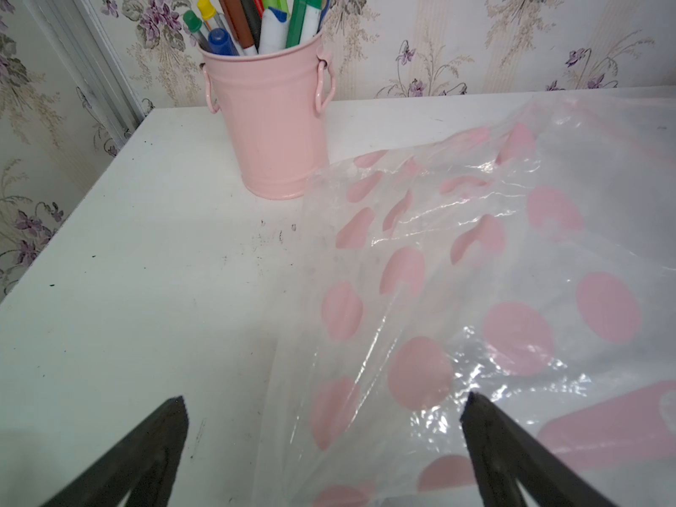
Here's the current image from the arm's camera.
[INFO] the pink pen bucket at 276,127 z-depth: 213 millimeters.
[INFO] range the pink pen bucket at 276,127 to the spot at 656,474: 282 millimeters.
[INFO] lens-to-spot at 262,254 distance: 229 millimeters.
